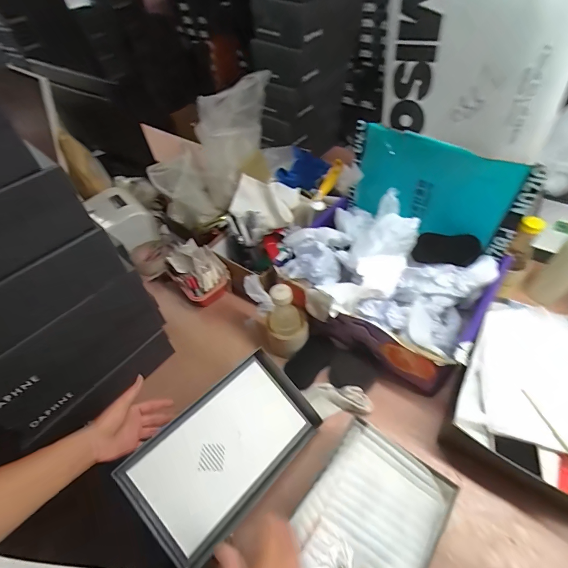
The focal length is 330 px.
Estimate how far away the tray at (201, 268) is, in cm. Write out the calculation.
Edge pixels: (174, 246), (220, 296)
Physical size ~ 17.3 cm
Apparent size = sqrt((220 - 174)**2 + (296 - 246)**2) = 68 px
Depth = focal length * physical size / apparent size = 330 * 17.3 / 68 = 84.0 cm
